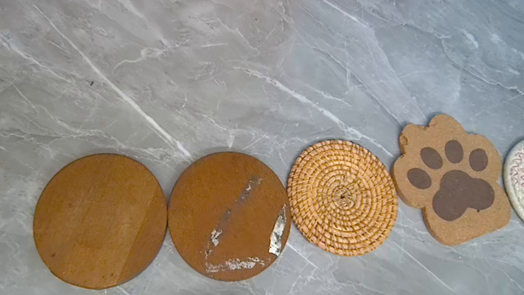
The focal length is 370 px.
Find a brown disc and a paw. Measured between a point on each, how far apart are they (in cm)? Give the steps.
Brown disc: pixel (101, 205), depth ≈ 31.9 cm
Paw: pixel (449, 165), depth ≈ 37.1 cm
Gap in the image plane ≈ 32.7 cm
Depth gap = 37.1 − 31.9 = 5.2 cm
Total distance = √(gap in the image plane² + depth gap²) = √(32.7² + 5.2²) = 33.1 cm
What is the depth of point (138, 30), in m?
0.387
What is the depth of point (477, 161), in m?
0.376
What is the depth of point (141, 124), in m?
0.357
